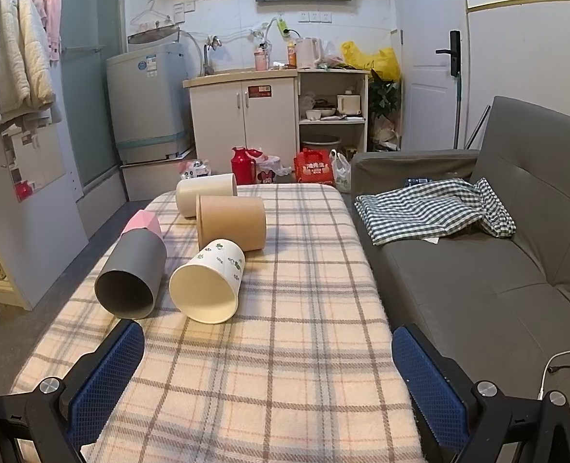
<question>Checking: how far is the spot at [255, 75] from my camera right now, in m? Leave out the unit.</question>
<answer>1.75</answer>
<question>Checking: how far is the spot at [352, 371] from my camera right now, in m? Leave out the unit.</question>
<answer>0.24</answer>
<question>Checking: how far is the spot at [431, 84] from my camera right now, in m? Leave out the unit.</question>
<answer>1.51</answer>
<question>Checking: how far is the spot at [392, 64] from my camera right now, in m? Leave out the unit.</question>
<answer>1.81</answer>
<question>Checking: how far is the spot at [87, 343] from my camera right now, in m? Leave out the unit.</question>
<answer>0.26</answer>
<question>Checking: how far is the spot at [224, 153] from my camera right now, in m? Leave out the unit.</question>
<answer>2.00</answer>
